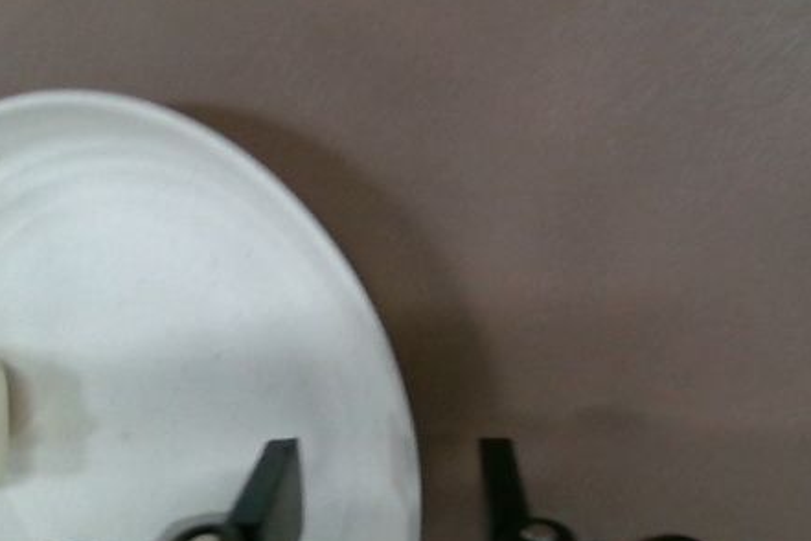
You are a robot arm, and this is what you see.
**how far is the hand from the plate located at (179, 322) at the finger tips
Answer in cm. Tell me briefly.**
7.3 centimeters from the fingertips.

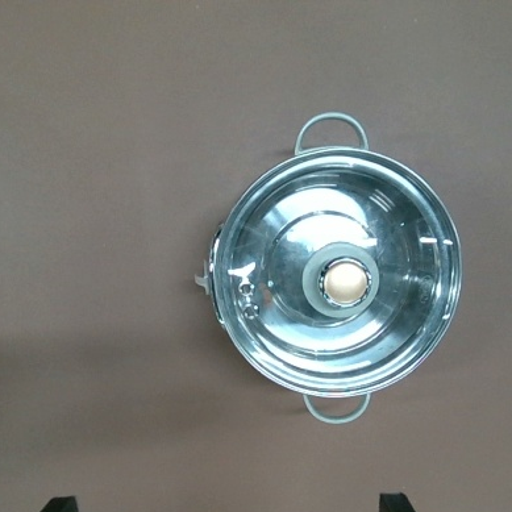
**how far is the hand from the pot located at (332, 277) at the finger tips
Answer in cm. Tell me briefly.**
30.8 centimeters from the fingertips.

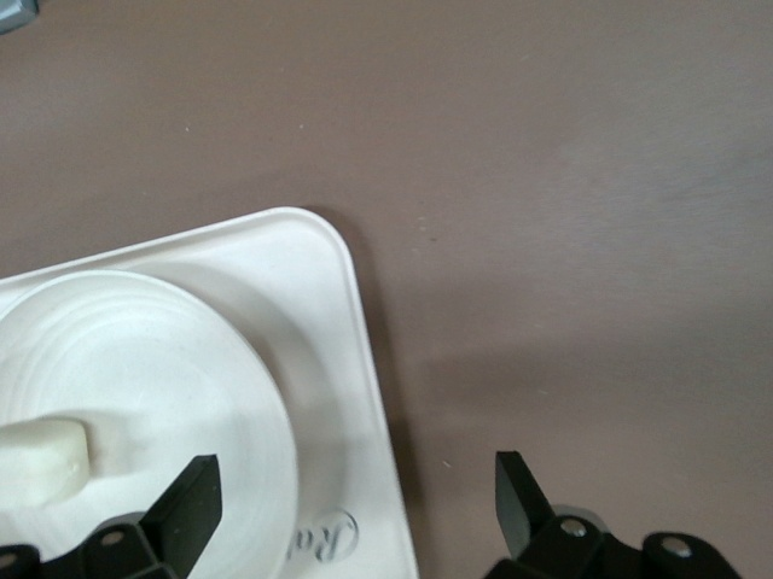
**how far is the hand from the plate located at (118, 352) at the finger tips
Answer in cm. Tell me briefly.**
17.1 centimeters from the fingertips.

